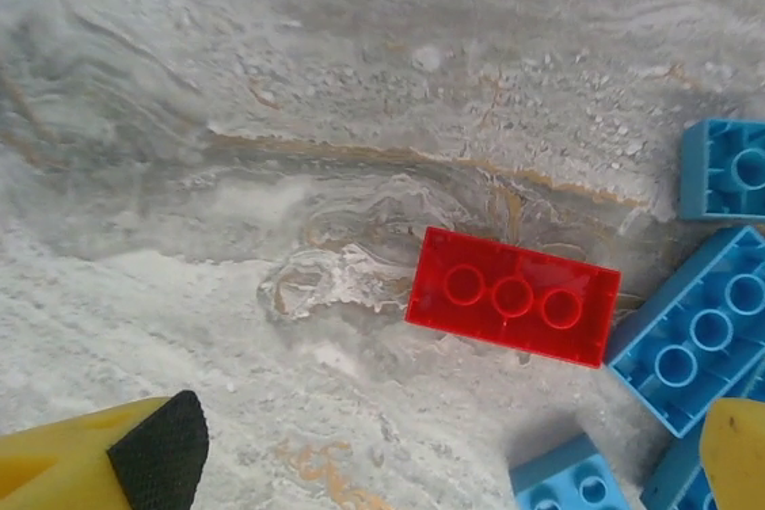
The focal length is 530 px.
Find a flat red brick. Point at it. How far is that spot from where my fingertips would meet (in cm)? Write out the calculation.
Where the fingertips would meet: at (448, 429), depth ≈ 9.3 cm
Flat red brick: at (514, 295), depth ≈ 17.4 cm
Forward = object depth − fingertip depth = 17.4 − 9.3 = 8.1 cm
Right of the fingertips ≈ 2.3 cm
Down from the fingertips ≈ -1.3 cm
Straight-line distance = √(forward² + right² + down²) = √(8.1² + 2.3² + (-1.3)²) = 8.5 cm
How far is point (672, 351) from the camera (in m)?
0.172
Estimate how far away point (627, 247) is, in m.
0.192
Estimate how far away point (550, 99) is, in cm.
19.6
